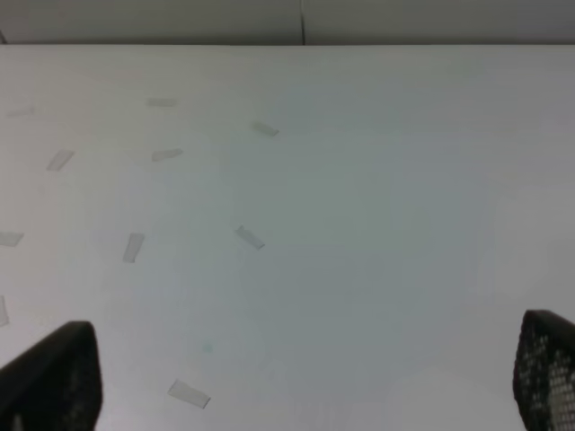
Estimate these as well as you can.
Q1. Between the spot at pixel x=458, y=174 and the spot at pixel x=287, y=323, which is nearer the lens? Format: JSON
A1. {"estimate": "spot at pixel x=287, y=323"}

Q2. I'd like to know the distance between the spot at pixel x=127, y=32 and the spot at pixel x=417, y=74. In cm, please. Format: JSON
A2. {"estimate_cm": 34.8}

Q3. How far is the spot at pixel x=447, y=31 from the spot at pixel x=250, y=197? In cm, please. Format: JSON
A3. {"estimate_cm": 31.0}

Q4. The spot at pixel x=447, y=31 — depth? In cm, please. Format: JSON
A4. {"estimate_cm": 61.8}

